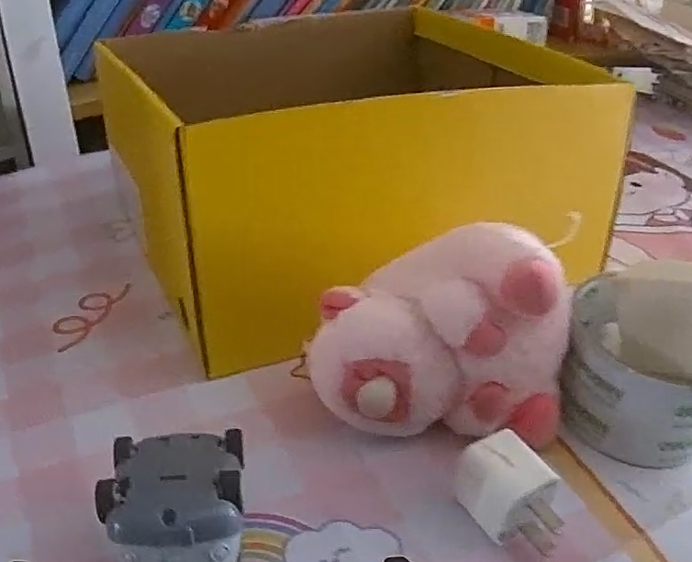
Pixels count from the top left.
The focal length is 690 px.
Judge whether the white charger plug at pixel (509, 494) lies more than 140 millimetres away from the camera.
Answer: Yes.
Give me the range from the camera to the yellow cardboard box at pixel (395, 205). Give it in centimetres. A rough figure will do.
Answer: 29 centimetres.
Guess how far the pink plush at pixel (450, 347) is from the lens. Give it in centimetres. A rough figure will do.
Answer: 25 centimetres.
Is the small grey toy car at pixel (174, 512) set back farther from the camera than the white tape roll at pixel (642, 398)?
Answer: No.
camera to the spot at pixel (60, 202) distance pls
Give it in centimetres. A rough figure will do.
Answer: 46 centimetres.
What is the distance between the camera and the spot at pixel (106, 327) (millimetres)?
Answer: 335 millimetres.
